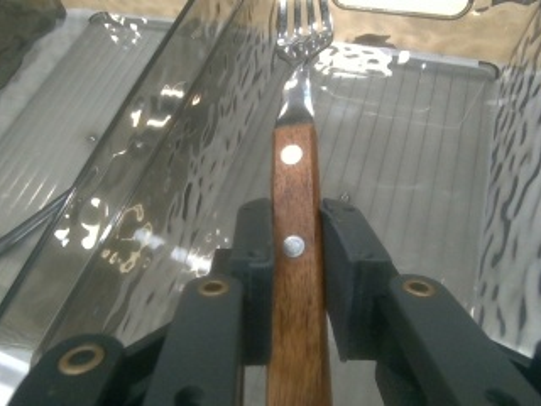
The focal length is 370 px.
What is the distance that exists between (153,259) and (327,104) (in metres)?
0.160

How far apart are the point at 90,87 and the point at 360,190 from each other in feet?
0.722

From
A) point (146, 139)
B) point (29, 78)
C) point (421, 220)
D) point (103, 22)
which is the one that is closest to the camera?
point (146, 139)

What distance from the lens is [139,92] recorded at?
0.170 metres

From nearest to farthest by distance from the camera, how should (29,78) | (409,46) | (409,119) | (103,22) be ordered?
(409,119), (409,46), (29,78), (103,22)

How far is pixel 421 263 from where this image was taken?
197 mm

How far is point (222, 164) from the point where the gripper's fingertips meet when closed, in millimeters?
117

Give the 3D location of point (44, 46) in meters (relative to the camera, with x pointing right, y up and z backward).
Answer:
(-0.192, 0.133, -0.306)

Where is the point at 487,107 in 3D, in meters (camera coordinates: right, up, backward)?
(0.142, 0.063, -0.242)

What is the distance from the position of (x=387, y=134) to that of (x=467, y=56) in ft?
0.277

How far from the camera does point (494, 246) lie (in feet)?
0.585

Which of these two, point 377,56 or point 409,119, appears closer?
point 409,119

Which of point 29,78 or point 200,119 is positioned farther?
point 29,78

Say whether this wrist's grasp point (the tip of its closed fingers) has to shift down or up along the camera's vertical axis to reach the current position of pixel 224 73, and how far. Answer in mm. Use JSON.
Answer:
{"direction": "up", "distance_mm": 76}

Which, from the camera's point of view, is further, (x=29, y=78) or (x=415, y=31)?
(x=29, y=78)

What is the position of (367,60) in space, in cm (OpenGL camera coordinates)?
(7.2, 10.6, -27.3)

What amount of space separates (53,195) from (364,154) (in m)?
0.204

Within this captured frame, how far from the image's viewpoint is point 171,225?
180 mm

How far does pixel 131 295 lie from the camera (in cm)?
15.7

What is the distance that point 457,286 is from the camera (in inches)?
7.46

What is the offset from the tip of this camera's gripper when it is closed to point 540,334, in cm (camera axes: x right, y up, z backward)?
(8.1, -3.6, -0.7)

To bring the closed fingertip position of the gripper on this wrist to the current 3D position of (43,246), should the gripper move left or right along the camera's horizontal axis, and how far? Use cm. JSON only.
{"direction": "left", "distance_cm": 9.3}

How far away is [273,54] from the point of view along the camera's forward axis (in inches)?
10.26

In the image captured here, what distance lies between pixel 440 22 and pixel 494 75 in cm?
5.1

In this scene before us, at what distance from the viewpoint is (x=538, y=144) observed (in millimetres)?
159

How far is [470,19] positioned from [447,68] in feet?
0.110

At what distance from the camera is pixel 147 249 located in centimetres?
16.4
